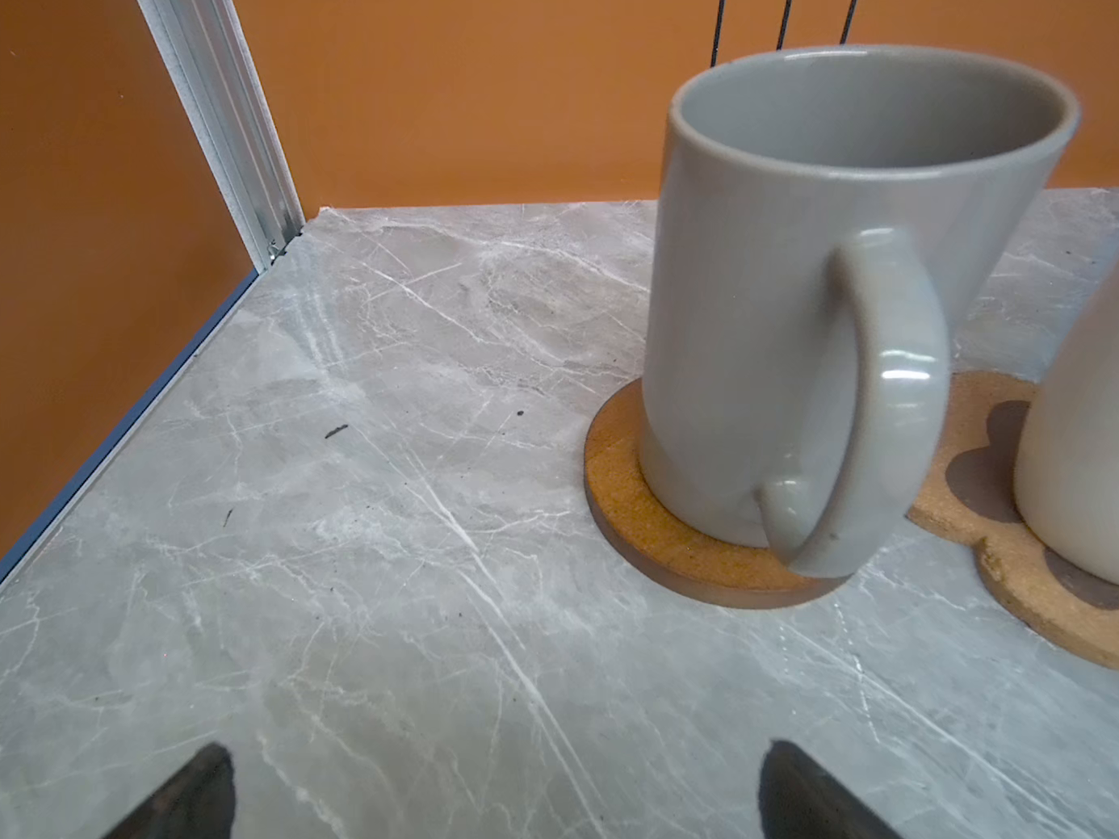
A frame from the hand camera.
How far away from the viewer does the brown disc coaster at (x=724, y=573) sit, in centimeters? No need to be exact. It's 18 centimeters away.
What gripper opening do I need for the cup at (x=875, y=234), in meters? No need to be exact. Something like 0.07 meters.
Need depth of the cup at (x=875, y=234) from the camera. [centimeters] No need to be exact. The camera is 10 centimeters from the cup at (x=875, y=234).
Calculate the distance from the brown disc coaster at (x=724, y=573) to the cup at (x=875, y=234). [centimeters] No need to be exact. Roughly 11 centimeters in a straight line.
